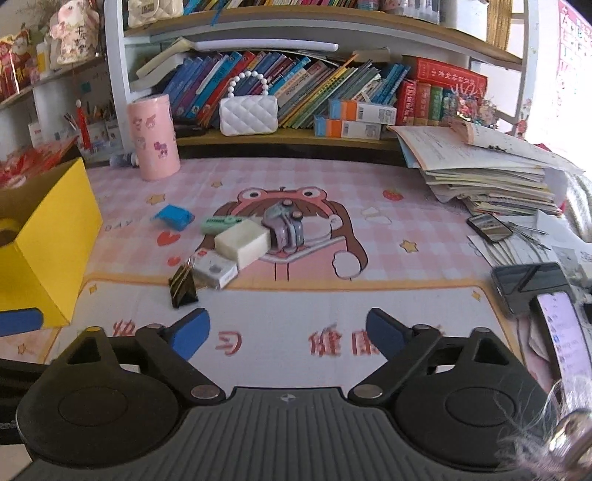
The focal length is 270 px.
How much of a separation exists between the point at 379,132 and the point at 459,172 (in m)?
0.235

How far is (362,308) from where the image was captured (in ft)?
0.865

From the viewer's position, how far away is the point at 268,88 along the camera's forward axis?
54.2 centimetres

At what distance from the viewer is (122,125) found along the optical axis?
52.9 centimetres

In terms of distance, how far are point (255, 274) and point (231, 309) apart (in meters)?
0.054

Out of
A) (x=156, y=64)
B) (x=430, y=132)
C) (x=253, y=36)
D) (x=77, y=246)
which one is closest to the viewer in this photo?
(x=77, y=246)

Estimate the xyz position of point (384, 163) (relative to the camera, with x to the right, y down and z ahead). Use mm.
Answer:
(225, -187, 586)

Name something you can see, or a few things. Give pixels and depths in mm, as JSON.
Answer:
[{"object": "black binder clip", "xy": [182, 287], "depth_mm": 264}]

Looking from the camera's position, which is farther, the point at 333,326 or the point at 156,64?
the point at 156,64

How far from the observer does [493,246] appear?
33.5 centimetres

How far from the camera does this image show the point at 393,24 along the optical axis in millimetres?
398

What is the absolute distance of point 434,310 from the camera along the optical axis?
0.837 feet

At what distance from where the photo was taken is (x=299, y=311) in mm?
262

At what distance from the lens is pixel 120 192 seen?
464mm

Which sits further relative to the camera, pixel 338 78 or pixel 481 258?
pixel 338 78

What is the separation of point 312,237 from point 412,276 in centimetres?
13.4

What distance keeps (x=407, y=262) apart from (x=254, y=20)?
570 millimetres

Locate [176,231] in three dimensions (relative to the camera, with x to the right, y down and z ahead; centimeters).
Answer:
(-15.1, -1.9, 36.2)
